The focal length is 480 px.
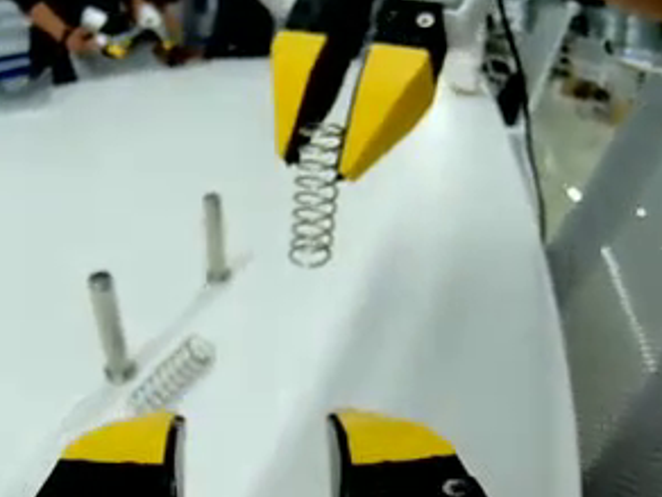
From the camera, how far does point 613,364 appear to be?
0.829 ft

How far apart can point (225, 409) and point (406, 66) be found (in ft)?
0.54

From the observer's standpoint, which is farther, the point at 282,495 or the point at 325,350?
the point at 325,350

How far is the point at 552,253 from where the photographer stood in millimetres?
370

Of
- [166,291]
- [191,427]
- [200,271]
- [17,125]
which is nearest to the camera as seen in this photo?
[191,427]

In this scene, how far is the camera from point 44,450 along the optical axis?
0.17m

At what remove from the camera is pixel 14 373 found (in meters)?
0.20

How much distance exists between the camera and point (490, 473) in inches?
7.16

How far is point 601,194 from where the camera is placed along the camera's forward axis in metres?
0.33

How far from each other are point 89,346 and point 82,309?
0.04 metres

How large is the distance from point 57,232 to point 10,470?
24.8cm

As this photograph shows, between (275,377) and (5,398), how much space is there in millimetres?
136

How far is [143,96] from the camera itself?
0.96 meters

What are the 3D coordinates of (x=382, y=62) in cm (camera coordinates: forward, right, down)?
(14.8, 1.8, -6.0)

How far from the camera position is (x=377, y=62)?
14.9cm

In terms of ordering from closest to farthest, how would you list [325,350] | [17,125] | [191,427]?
1. [191,427]
2. [325,350]
3. [17,125]

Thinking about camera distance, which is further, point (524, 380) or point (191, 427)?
point (524, 380)

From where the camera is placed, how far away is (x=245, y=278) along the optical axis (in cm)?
31.4

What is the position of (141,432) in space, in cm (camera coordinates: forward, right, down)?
(9.4, -3.9, 4.1)

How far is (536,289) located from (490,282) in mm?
34

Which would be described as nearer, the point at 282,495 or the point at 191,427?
the point at 282,495

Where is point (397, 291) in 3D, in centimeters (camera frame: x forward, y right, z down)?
(30.8, 4.3, 2.8)

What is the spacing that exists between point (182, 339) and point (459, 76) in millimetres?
1054
